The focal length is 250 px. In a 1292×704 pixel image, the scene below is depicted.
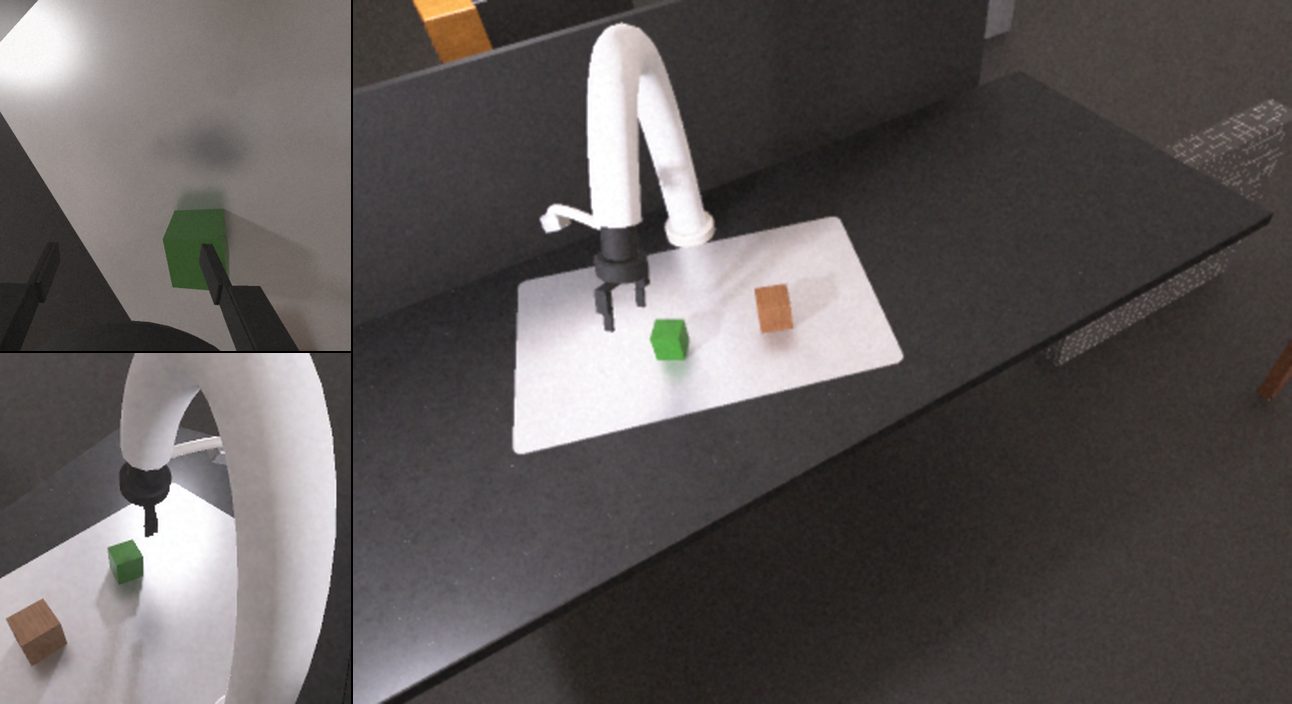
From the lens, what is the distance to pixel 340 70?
0.610 ft

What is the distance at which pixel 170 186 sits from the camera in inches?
9.23

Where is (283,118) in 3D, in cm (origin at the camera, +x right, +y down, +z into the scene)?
(7.5, -4.2, 20.1)

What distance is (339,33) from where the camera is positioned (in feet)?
0.588

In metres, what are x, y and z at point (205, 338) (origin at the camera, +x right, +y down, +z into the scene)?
(0.030, 0.179, 0.288)

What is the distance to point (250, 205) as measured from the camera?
0.227m

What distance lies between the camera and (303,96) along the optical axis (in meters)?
0.194

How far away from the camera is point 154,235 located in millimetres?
256

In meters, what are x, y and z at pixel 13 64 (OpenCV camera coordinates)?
(-0.158, -0.108, 0.220)

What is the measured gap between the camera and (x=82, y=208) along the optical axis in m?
0.262

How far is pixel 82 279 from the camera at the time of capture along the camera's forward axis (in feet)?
0.987

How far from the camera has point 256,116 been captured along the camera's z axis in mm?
203
